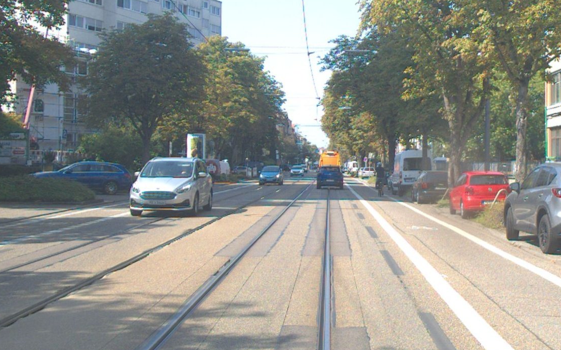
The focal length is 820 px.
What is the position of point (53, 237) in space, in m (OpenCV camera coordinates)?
(-4.50, 1.18, 16.92)

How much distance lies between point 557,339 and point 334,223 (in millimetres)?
13352

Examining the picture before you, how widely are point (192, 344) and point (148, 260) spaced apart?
19.5 ft

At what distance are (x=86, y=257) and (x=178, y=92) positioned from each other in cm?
4024

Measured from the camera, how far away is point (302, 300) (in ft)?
29.6

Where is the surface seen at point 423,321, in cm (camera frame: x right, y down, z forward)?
(139, 136, 783)

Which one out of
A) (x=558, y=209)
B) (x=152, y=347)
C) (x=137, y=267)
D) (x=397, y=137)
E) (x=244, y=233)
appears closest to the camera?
(x=152, y=347)

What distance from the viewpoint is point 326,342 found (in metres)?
7.06

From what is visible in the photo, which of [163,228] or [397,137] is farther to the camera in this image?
[397,137]

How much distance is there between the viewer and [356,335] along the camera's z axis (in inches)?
284

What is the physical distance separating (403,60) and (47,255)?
95.0 feet

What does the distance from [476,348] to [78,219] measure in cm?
1708

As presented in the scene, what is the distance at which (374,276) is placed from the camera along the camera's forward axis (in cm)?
1115

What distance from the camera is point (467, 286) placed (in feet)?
34.0

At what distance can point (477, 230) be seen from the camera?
64.7 ft

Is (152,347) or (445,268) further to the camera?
(445,268)

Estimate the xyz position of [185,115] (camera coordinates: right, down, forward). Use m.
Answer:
(-7.86, -4.74, 69.55)

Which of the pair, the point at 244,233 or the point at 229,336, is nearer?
the point at 229,336

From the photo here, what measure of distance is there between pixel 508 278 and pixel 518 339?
4024 mm

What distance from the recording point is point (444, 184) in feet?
114

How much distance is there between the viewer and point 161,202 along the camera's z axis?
23824mm

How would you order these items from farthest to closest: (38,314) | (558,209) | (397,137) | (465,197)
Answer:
(397,137) → (465,197) → (558,209) → (38,314)

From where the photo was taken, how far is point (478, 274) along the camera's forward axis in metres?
11.4
